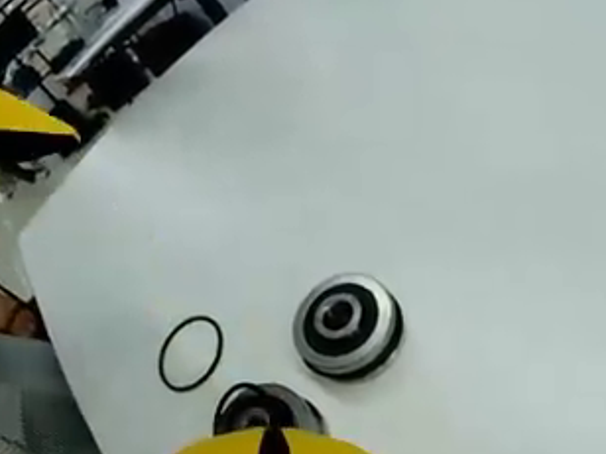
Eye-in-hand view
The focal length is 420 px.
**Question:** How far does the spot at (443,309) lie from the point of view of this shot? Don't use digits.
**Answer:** Sixteen centimetres

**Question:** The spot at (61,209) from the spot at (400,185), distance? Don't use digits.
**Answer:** Forty-one centimetres

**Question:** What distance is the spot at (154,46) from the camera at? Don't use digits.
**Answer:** Two hundred six centimetres

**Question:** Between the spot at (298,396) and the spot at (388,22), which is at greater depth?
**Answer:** The spot at (388,22)

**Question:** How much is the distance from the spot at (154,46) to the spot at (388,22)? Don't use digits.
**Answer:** Two hundred eleven centimetres

